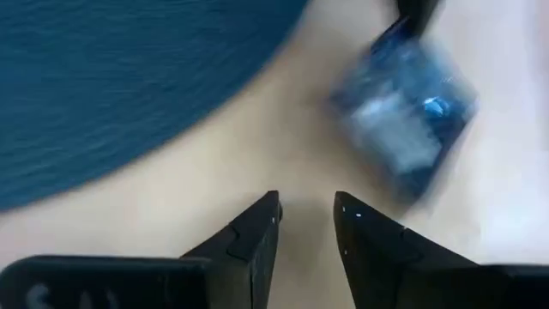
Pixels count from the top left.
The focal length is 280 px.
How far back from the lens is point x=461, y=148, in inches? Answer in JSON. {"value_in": 5.4}
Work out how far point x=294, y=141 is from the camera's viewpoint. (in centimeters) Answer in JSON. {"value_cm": 12.2}
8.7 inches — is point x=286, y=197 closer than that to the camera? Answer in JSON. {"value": true}
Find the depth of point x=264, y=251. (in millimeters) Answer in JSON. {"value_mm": 75}
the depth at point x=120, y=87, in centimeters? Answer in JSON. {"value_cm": 11.3}
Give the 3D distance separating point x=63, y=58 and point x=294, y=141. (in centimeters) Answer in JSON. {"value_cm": 10.1}
